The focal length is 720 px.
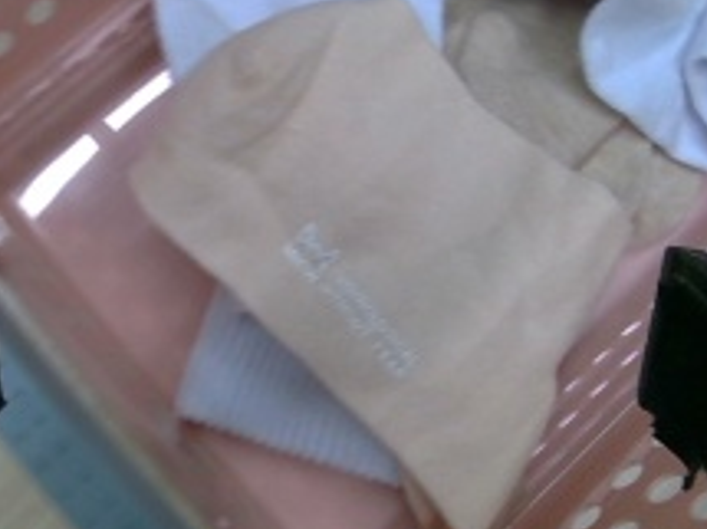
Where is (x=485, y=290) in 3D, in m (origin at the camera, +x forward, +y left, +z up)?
(0.177, -0.031, -0.006)

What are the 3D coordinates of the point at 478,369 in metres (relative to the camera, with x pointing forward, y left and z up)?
(0.174, -0.028, -0.025)

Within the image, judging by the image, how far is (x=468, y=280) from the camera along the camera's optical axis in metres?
0.177

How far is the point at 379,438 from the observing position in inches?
6.71

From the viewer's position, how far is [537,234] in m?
0.182

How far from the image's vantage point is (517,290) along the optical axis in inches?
7.03

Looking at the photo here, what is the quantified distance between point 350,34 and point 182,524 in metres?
0.116

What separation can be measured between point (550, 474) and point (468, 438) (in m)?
0.046

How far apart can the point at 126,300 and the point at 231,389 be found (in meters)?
0.042

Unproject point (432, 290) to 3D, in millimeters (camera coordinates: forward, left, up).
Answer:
(175, -18, -6)

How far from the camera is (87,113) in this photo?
203 millimetres

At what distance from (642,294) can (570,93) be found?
0.207 feet

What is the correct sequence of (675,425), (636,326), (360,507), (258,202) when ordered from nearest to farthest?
(675,425)
(258,202)
(360,507)
(636,326)

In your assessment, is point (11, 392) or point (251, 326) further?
point (251, 326)

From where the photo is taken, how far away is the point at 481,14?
8.15 inches

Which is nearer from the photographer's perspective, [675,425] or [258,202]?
[675,425]

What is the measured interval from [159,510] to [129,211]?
4.19 inches

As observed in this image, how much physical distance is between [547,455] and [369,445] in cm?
5.6

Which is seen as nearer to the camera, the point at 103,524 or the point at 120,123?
the point at 103,524

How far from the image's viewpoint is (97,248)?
0.198 metres

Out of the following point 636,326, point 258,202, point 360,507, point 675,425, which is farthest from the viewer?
point 636,326

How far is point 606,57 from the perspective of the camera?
198 mm

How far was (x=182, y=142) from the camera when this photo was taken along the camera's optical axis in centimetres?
16.4
